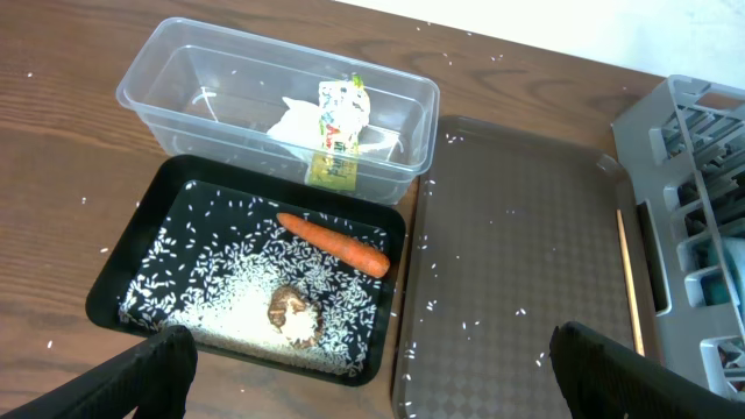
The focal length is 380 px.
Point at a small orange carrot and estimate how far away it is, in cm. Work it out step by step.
Location: (357, 255)
Edge pixels: (277, 214), (387, 269)
Size in the image = sqrt((387 - 277)^2 + (269 - 214)^2) = 123 px
Real size: about 13.7 cm
Distance from the camera = focal length * real size / size in the image = 380 * 13.7 / 123 = 42.3 cm
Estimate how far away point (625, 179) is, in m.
0.529
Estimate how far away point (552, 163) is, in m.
0.532
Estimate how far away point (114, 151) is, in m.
0.438
